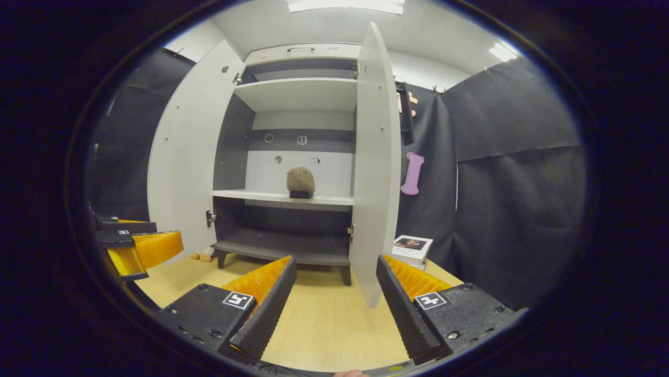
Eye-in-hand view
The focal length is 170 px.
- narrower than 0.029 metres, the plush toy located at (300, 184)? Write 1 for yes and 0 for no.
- 0
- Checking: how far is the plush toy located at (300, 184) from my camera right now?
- Its depth is about 0.412 metres.
